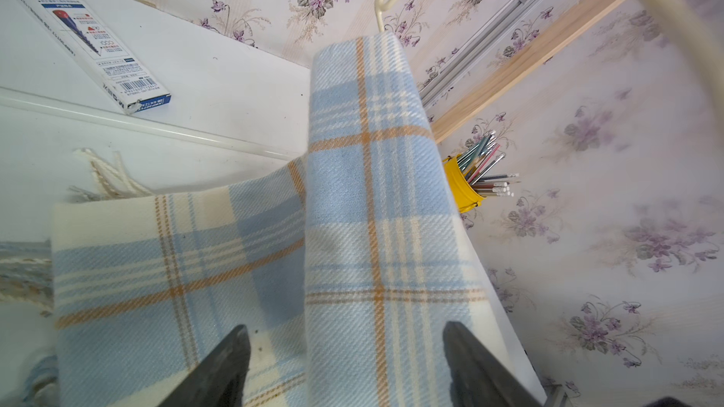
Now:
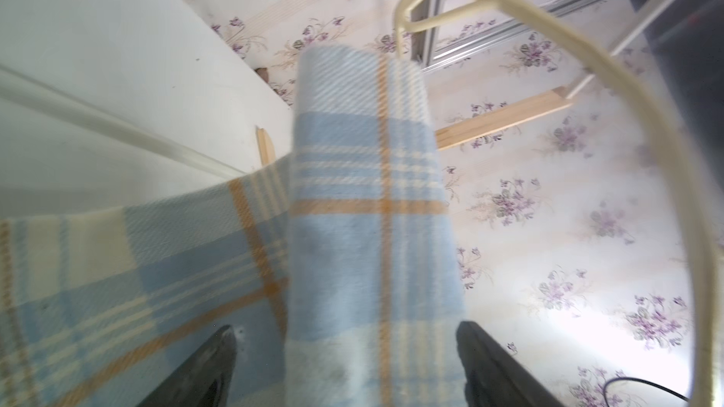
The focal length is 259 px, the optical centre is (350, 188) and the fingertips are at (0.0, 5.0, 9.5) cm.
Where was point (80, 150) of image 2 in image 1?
[234, 163]
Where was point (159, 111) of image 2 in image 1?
[277, 136]
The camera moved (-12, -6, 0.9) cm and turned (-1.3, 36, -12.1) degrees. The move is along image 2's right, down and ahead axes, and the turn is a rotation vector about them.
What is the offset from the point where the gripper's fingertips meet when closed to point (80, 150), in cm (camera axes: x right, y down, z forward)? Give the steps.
In image 1: (234, 163)
Lens distortion: small
Corrected for the turn = (234, 163) rotated by (1.3, -36, 12.1) degrees = (-80, 64)
Shift in x = -80 - 80 = -160 px
Pixels from centre = -80 - 350 = -430 px
Depth = (focal length * move right - pixels from centre * move ahead) / shift = (259 * (-12) - (-430) * 0.9) / (-160) = (-3108 - (-387)) / (-160) = -2721 / (-160) = 17.0 cm
Right of the camera = (x - centre x) * depth / focal length = (80 - 350) * 17.0 / 259 = -17.7 cm
Down from the camera = (y - centre y) * depth / focal length = (150 - 188) * 17.0 / 259 = -2.5 cm
Offset = (right, down, depth) - fingertips = (-17.7, -2.5, 17.0) - (0.0, 5.0, 9.5) = (-17.7, -7.5, 7.5) cm
Between the fingers? no
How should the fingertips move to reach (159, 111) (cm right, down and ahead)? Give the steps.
In image 1: (277, 136)
Lens distortion: small
Corrected for the turn = (277, 136) rotated by (1.3, -36, 12.1) degrees = (48, 55)
Shift in x = 48 - 159 = -111 px
Pixels from centre = 48 - 350 = -302 px
Depth = (focal length * move right - pixels from centre * move ahead) / shift = (259 * (-12) - (-302) * 0.9) / (-111) = (-3108 - (-271.8)) / (-111) = -2836.2 / (-111) = 25.6 cm
Right of the camera ≈ -18.9 cm
Down from the camera ≈ -7.1 cm
Offset = (right, down, depth) - fingertips = (-18.9, -7.1, 25.6) - (0.0, 5.0, 9.5) = (-18.9, -12.1, 16.1) cm
Between the fingers? no
